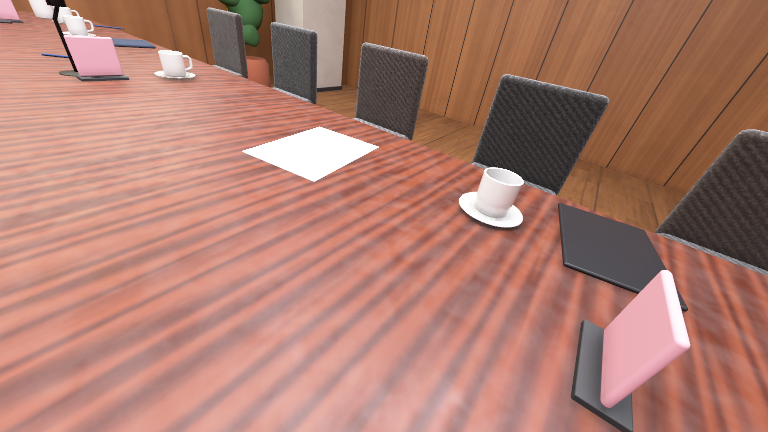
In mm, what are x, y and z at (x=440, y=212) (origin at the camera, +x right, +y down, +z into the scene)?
(128, -8, 650)

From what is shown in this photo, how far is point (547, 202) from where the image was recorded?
2.533 feet

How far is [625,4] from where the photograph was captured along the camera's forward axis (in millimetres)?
2993

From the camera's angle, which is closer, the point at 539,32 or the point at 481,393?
the point at 481,393

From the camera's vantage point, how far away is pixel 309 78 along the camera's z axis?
2.140 meters

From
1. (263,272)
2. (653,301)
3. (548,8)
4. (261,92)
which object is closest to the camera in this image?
(653,301)

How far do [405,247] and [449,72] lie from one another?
175.35 inches

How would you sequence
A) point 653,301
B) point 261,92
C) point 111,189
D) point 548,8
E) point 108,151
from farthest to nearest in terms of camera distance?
point 548,8 > point 261,92 > point 108,151 > point 111,189 > point 653,301

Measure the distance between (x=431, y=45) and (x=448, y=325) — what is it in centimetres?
477.3

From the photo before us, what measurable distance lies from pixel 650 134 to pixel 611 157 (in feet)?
1.354

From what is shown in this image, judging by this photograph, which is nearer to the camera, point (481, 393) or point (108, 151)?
point (481, 393)

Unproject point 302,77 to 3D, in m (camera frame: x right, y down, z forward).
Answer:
(-0.619, -1.052, 2.178)

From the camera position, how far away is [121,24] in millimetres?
3468

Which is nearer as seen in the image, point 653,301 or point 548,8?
point 653,301

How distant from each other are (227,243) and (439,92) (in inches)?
181.78

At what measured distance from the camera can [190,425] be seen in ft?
0.883

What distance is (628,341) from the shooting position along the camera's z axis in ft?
1.106

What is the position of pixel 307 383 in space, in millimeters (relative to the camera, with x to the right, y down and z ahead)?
(-84, 183, 314)

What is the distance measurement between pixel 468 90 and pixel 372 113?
2.892 metres

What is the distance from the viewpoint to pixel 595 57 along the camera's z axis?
328.4 cm

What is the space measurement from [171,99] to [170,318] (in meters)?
0.986

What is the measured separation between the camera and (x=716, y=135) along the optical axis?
297.4cm

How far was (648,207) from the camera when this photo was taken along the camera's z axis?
279.3 cm
